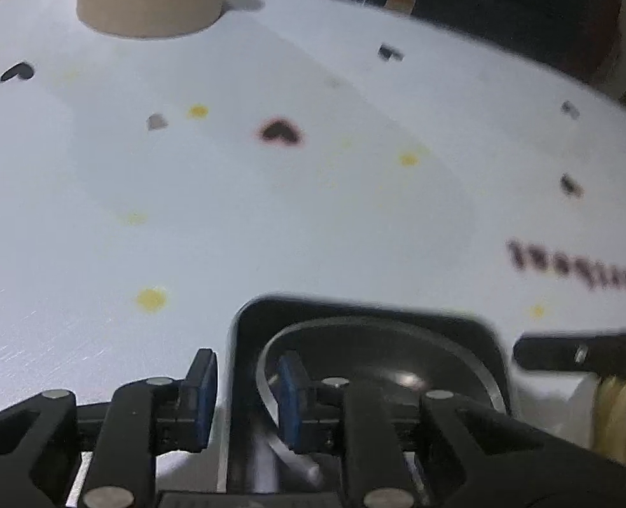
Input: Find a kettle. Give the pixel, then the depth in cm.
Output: I can't answer that: there isn't a kettle in the photo.
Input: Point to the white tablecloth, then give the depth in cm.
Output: (186,180), 28.4 cm
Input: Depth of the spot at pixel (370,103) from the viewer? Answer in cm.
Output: 38.7 cm.
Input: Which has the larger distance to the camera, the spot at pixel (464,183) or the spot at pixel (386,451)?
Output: The spot at pixel (464,183).
